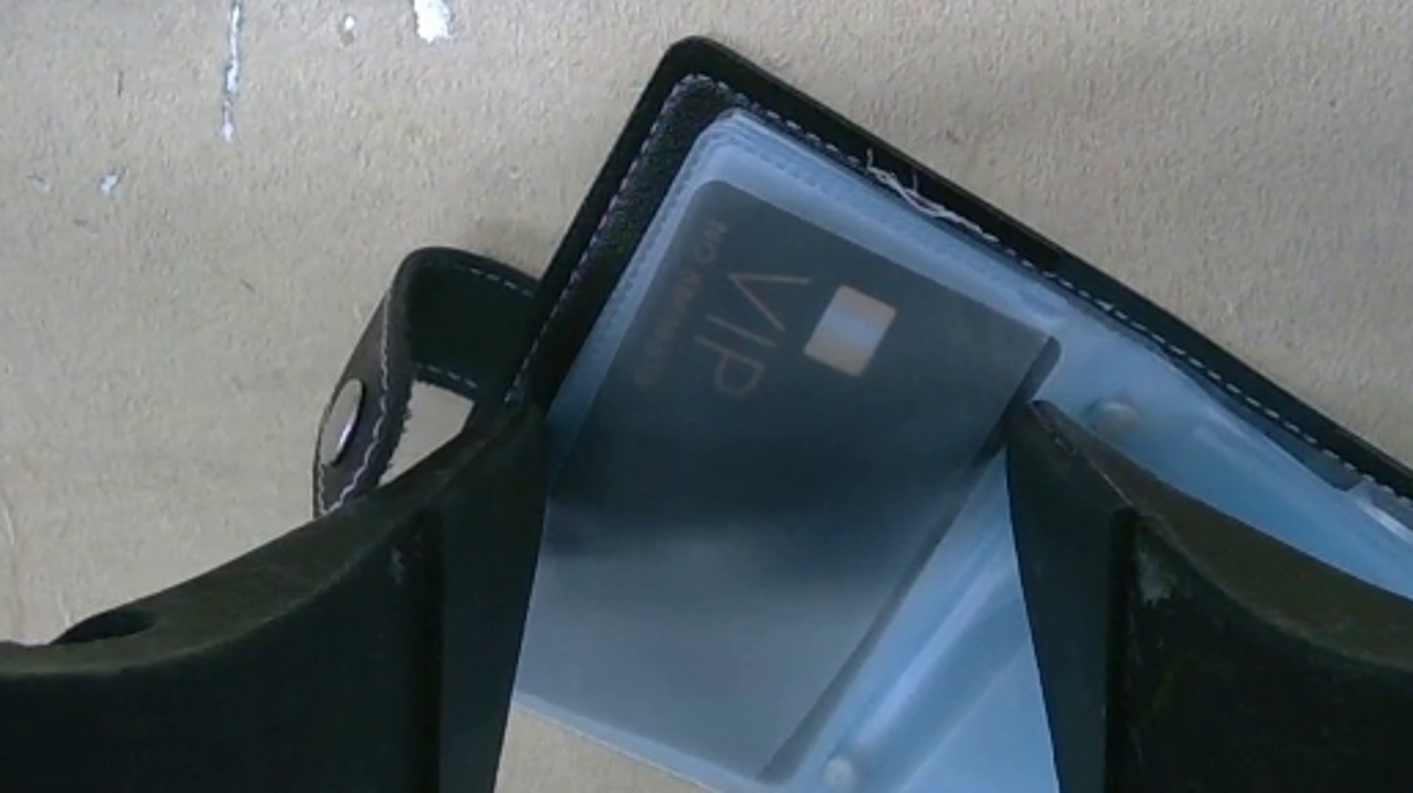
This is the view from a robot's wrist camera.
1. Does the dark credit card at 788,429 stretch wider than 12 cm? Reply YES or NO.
NO.
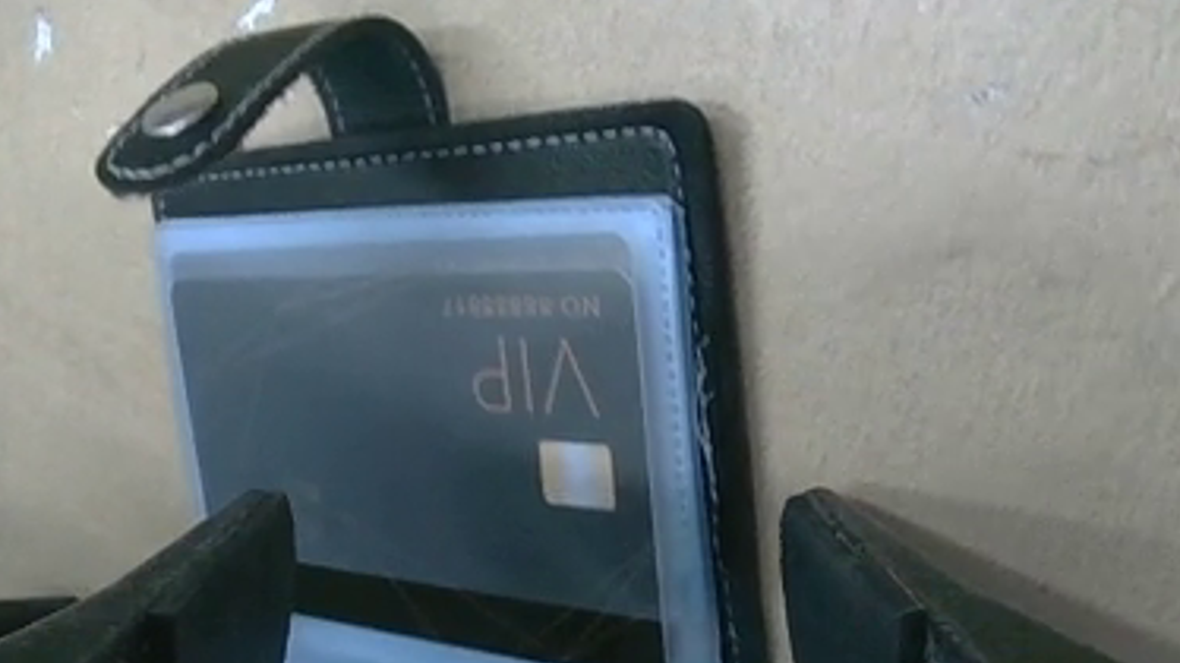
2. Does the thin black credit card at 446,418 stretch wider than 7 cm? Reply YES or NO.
NO.
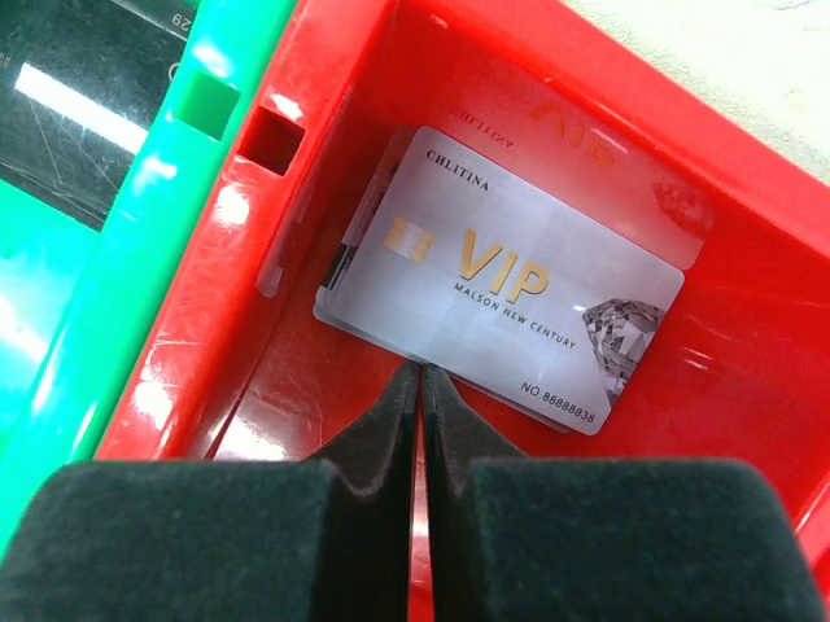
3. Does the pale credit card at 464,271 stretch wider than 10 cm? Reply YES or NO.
NO.
